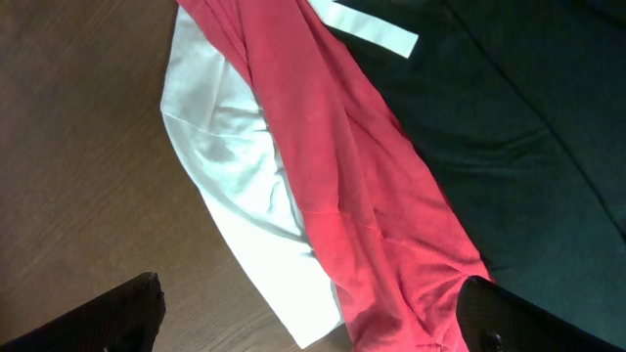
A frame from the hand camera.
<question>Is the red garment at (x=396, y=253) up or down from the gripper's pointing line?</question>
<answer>down</answer>
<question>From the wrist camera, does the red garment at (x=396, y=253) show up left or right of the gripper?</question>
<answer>right</answer>
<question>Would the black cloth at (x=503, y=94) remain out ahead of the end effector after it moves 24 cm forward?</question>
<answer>no</answer>
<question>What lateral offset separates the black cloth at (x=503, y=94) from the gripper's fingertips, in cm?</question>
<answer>right 12.0 cm</answer>
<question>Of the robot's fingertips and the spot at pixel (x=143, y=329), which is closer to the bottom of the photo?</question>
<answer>the spot at pixel (x=143, y=329)</answer>
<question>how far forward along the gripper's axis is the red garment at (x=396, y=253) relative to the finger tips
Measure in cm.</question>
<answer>about 11.1 cm</answer>
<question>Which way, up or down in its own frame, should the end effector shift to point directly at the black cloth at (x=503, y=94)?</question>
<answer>up</answer>
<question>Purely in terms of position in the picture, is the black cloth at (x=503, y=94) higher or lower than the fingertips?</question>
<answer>higher</answer>
